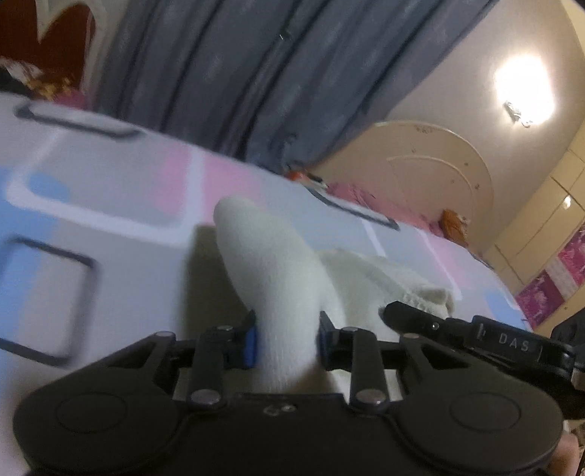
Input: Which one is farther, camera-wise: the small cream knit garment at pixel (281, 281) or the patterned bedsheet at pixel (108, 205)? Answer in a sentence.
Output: Between the small cream knit garment at pixel (281, 281) and the patterned bedsheet at pixel (108, 205), the one lying at greater depth is the patterned bedsheet.
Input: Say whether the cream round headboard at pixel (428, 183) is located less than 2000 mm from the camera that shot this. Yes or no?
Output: Yes.
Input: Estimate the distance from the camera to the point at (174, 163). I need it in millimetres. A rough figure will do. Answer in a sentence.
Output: The point at (174, 163) sits 369 mm from the camera.
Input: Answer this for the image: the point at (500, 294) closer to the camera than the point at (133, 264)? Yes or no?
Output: No.
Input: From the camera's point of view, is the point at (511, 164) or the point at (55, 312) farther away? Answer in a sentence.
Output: Between the point at (511, 164) and the point at (55, 312), the one that lies farther from the camera is the point at (511, 164).
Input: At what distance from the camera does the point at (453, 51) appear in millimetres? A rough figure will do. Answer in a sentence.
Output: The estimated depth of the point at (453, 51) from the camera is 1084 mm.
